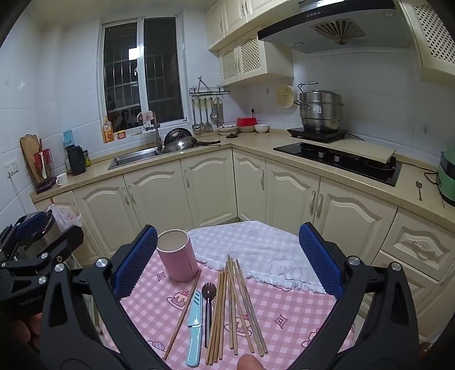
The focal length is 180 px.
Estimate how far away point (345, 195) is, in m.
0.637
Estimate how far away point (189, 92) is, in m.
1.650
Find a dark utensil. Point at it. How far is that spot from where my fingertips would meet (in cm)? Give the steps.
Where the fingertips would meet: pixel (230, 223), depth: about 12.9 cm
Dark utensil: pixel (179, 133), depth: about 149.5 cm
Forward = object depth - fingertip depth = 149.5 - 12.9 = 136.6 cm
Right of the fingertips: about -44.5 cm
Down from the fingertips: about -41.3 cm
Total distance = sqrt(forward^2 + right^2 + down^2) = sqrt(136.6^2 + (-44.5)^2 + (-41.3)^2) = 149.5 cm
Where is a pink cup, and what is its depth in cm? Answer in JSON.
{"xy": [181, 260], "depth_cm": 33.6}
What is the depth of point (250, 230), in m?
0.519
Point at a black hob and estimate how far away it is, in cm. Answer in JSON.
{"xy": [378, 171], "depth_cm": 61.2}
